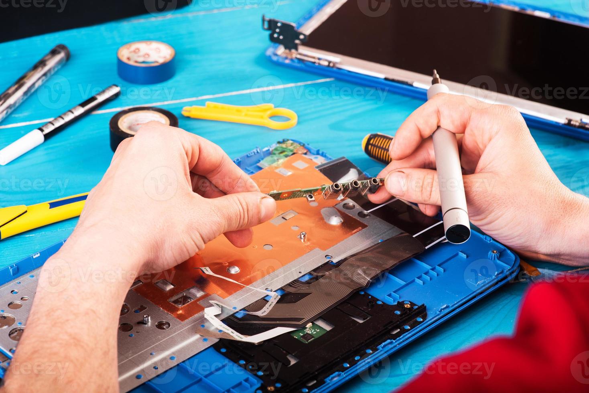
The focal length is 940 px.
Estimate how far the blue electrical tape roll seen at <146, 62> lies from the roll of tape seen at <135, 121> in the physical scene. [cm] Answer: Just about 11.1 cm.
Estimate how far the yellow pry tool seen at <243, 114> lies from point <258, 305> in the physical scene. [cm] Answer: Just about 25.3 cm.
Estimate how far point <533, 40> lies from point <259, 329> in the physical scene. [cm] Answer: Just about 45.2 cm.
